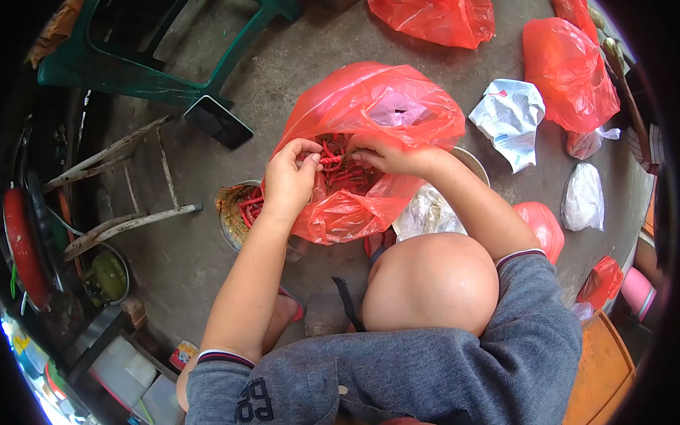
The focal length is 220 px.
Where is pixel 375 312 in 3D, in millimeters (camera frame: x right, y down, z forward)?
(40, 108, 223)

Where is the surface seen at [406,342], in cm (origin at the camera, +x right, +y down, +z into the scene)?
(5.9, 11.3, 16.6)

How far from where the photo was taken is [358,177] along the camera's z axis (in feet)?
1.61

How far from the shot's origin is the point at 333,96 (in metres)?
0.29

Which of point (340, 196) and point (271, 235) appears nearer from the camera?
point (271, 235)

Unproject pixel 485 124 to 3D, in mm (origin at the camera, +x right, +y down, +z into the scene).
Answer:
(320, -193, 386)

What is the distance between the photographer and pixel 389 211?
326 mm

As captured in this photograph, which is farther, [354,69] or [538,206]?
[538,206]

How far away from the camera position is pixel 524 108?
321mm

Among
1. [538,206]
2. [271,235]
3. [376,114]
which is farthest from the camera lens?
[538,206]

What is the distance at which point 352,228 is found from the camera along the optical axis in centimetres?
34.2

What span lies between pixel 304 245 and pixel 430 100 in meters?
0.31

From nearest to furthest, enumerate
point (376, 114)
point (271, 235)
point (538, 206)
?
point (271, 235) < point (376, 114) < point (538, 206)

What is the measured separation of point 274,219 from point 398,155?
0.17 meters

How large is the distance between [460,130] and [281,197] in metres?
0.25

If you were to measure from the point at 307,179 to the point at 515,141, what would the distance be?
448 millimetres

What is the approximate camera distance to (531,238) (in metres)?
0.21

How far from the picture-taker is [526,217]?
1.318ft

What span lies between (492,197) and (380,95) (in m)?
0.19

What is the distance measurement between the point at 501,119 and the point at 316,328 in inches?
26.00

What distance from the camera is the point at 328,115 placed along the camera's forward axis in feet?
0.93

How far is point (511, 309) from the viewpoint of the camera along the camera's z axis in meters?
0.15

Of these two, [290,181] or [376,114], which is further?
[376,114]
